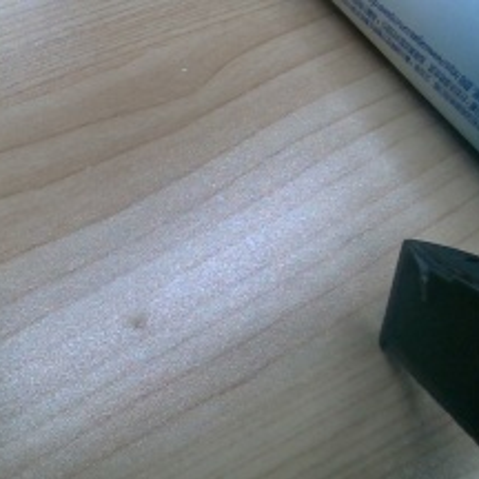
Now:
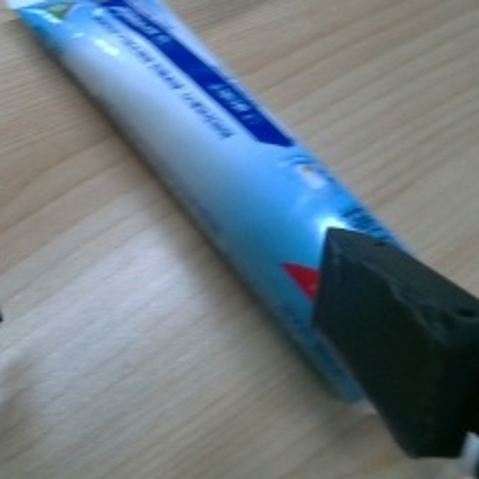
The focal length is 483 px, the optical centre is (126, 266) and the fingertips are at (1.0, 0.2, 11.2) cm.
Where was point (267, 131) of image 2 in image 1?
out of view
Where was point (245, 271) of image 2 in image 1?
out of view
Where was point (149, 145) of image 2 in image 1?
[396, 14]
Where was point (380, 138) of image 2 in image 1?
out of view
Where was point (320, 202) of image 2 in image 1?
out of view
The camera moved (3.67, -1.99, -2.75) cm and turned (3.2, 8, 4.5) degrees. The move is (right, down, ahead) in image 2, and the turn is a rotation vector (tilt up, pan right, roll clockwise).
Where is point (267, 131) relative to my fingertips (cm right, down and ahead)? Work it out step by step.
In image 1: out of view, so can't triangulate
Estimated depth ≈ 14.0 cm
Right of the camera = (x − centre x) × depth ÷ focal length = (267 − 126) × 14.0 ÷ 483 = 4.1 cm
Down from the camera = (y − centre y) × depth ÷ focal length = (131 − 266) × 14.0 ÷ 483 = -3.9 cm
Offset = (right, down, depth) − fingertips = (4.1, -3.9, 14.0) − (1.0, 0.2, 11.2) = (3.1, -4.1, 2.8) cm
Is that point where the fingertips would close? no
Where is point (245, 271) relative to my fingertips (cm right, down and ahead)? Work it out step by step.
In image 1: out of view, so can't triangulate
Estimated depth ≈ 14.1 cm
Right of the camera = (x − centre x) × depth ÷ focal length = (245 − 126) × 14.1 ÷ 483 = 3.5 cm
Down from the camera = (y − centre y) × depth ÷ focal length = (271 − 266) × 14.1 ÷ 483 = 0.1 cm
Offset = (right, down, depth) − fingertips = (3.5, 0.1, 14.1) − (1.0, 0.2, 11.2) = (2.5, -0.1, 2.9) cm
Is that point where the fingertips would close? no
